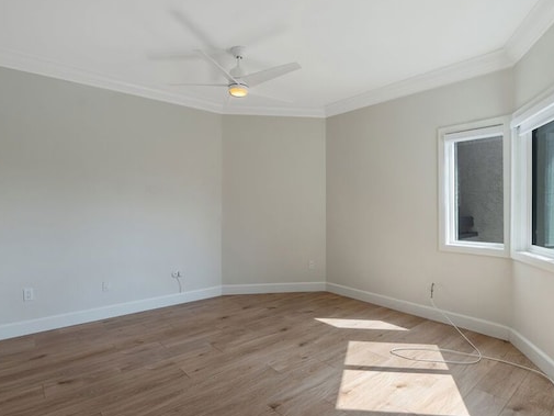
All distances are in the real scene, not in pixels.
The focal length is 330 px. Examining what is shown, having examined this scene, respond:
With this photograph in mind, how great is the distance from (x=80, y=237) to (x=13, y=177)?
0.83 meters

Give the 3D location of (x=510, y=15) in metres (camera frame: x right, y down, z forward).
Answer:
(1.72, -1.42, 2.47)

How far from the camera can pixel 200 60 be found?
10.3 feet

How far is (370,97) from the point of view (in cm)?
410

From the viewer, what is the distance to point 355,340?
307 centimetres

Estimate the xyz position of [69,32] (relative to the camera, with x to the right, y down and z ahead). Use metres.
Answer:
(-1.68, -1.42, 2.60)

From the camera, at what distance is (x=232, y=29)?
8.40 ft

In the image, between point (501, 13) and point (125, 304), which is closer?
point (501, 13)

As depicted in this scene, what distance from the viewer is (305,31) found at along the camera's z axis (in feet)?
8.62

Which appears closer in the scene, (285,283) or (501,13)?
(501,13)

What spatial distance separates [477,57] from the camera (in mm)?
3106

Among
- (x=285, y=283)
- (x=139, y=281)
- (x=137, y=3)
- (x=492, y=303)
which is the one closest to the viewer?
(x=137, y=3)

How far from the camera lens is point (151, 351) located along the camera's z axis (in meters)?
2.81

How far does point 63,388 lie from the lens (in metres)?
2.24

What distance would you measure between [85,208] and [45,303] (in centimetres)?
100

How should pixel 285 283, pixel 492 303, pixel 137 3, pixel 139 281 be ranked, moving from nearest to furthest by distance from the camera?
pixel 137 3 → pixel 492 303 → pixel 139 281 → pixel 285 283

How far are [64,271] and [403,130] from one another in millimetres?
3968

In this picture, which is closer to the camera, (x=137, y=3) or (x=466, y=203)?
(x=137, y=3)

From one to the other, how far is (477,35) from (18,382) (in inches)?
173

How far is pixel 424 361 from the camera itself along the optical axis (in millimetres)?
2682

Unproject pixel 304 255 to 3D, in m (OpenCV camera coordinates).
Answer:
(0.38, 0.67, 4.75)

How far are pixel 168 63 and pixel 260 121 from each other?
5.46ft

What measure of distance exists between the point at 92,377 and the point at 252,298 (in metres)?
2.27
